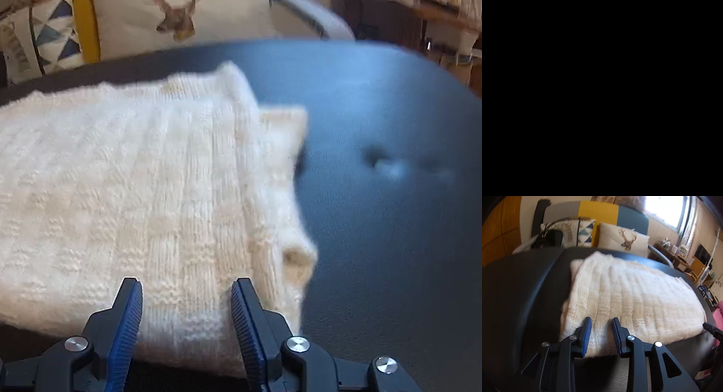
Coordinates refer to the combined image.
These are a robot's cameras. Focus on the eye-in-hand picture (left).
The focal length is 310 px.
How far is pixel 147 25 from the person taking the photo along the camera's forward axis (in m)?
0.698

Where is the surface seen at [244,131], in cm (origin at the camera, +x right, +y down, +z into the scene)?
(0.3, -4.1, 19.5)

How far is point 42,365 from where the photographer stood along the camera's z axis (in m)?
0.055

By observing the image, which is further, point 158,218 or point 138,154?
point 138,154

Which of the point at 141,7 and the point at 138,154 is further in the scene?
the point at 141,7

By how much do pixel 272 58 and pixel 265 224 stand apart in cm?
30.1

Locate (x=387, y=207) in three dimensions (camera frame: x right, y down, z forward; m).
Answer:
(0.103, 0.007, 0.196)

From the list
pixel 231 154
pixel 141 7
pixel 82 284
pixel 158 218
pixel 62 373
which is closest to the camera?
pixel 62 373

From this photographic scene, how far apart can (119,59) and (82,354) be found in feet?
1.492

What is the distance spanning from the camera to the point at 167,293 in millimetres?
123

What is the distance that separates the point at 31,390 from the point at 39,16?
3.138ft

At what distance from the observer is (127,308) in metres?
0.090

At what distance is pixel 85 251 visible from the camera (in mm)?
136

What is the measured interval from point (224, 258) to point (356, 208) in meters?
0.107

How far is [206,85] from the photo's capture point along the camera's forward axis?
26.4 cm

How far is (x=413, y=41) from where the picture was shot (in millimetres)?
766

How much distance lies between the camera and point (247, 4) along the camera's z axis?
0.720 metres

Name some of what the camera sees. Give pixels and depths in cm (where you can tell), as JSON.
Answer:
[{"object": "cluttered desk", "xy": [414, 4]}, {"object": "deer cushion", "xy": [183, 1], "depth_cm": 68.5}, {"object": "cream knitted sweater", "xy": [93, 195], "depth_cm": 15.8}, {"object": "black padded table", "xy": [441, 255], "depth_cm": 16.7}]
